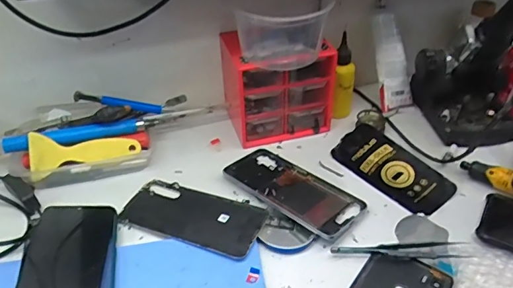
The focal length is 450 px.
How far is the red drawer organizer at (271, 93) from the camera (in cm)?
57.8
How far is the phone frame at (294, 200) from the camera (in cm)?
51.0
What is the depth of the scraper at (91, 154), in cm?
53.1
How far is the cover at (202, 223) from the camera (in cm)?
48.3
